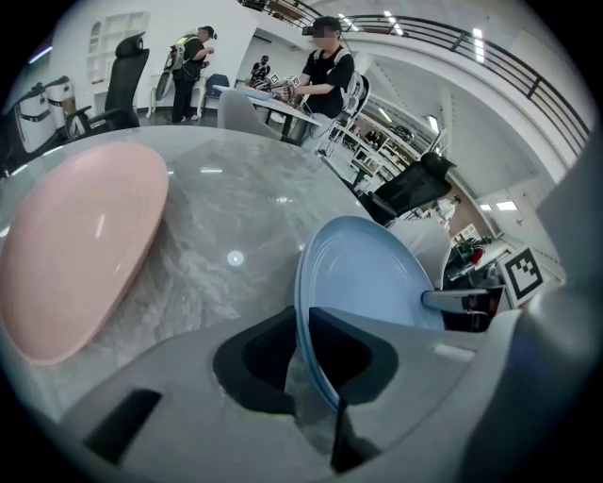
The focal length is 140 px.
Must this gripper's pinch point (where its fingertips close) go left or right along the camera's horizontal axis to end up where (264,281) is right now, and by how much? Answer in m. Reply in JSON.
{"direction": "left", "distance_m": 0.045}

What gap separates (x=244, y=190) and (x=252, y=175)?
42 millimetres

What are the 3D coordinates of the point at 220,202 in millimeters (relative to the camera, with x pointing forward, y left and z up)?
(159, 101, 43)

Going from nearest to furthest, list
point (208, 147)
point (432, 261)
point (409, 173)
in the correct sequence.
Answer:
point (208, 147)
point (432, 261)
point (409, 173)

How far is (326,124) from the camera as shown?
1023 mm

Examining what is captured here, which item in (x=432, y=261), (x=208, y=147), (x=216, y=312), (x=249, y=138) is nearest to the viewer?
(x=216, y=312)

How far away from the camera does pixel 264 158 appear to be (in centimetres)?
26.0

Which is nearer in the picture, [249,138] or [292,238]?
[292,238]

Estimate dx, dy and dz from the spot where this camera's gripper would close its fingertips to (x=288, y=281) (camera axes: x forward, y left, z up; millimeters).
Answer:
(34, 22, 7)

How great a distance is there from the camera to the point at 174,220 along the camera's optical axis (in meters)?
0.120

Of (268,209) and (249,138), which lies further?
(249,138)

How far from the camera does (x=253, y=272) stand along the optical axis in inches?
5.26

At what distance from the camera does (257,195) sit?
19.5cm

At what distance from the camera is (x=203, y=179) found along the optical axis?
16.6 centimetres

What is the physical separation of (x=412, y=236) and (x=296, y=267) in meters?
0.934

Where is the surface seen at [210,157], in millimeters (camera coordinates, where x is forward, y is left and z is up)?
(196, 153, 134)

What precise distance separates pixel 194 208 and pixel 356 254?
0.644ft

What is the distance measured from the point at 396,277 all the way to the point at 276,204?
0.655 ft

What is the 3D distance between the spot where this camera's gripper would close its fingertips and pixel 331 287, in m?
0.033

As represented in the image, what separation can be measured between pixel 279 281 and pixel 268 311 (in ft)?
0.104

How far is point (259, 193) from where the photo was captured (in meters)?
0.198

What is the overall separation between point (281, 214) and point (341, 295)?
5.06 inches

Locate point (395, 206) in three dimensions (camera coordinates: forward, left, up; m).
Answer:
(0.967, -0.719, 0.237)

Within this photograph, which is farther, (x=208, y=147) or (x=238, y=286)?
(x=208, y=147)

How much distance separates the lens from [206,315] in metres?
0.094

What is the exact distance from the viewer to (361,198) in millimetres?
1016

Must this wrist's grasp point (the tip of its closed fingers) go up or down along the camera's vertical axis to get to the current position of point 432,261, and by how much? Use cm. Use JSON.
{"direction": "down", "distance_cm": 9.8}
